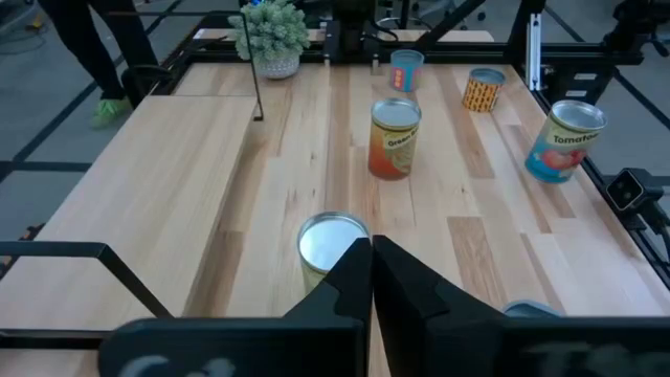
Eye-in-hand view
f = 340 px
To line the gripper up with the orange can near column 396, row 111, it should move 0.066 m to the right and 0.002 m up.
